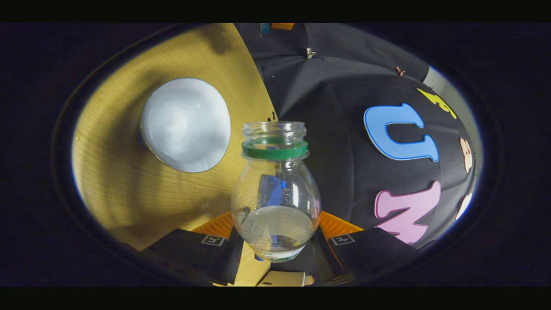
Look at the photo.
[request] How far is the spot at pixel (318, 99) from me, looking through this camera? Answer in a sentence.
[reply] The estimated depth of the spot at pixel (318, 99) from the camera is 496 millimetres.
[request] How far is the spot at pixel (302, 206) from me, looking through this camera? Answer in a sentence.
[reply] The estimated depth of the spot at pixel (302, 206) from the camera is 83 millimetres.
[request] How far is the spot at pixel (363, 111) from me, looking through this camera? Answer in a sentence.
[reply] The estimated depth of the spot at pixel (363, 111) from the camera is 419 millimetres.
